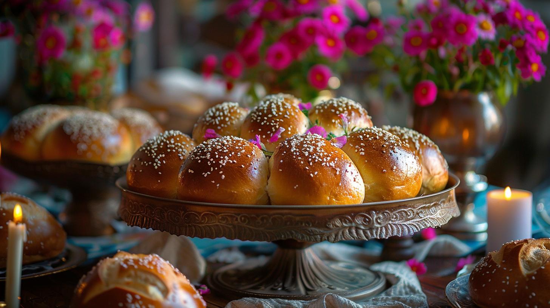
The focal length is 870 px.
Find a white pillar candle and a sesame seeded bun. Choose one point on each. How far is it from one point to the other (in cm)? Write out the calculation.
White pillar candle: pixel (508, 216), depth ~ 88.8 cm
Sesame seeded bun: pixel (312, 174), depth ~ 75.4 cm
Gap in the image plane ~ 21.2 cm
Depth gap = 88.8 - 75.4 = 13.4 cm
Straight-line distance = sqrt(gap in the image plane**2 + depth gap**2) = sqrt(21.2**2 + 13.4**2) = 25.1 cm
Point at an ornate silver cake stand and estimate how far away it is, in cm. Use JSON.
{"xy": [292, 238], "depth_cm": 74.1}
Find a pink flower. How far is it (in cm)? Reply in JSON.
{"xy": [51, 43], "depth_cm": 124.5}
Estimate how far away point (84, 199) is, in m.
1.115
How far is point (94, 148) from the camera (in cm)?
105.8
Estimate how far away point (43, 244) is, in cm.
88.2
